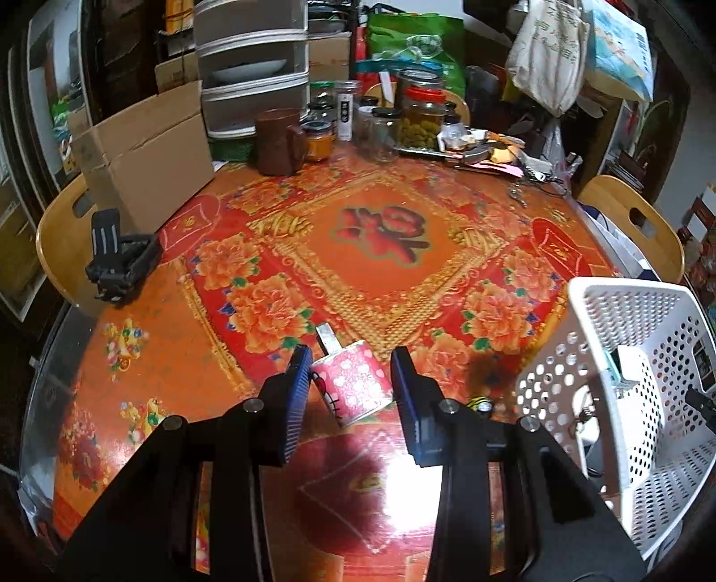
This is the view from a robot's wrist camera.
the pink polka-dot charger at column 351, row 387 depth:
11 centimetres.
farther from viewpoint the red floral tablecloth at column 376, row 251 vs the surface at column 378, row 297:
The red floral tablecloth at column 376, row 251.
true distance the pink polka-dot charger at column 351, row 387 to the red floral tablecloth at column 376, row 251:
25 centimetres.
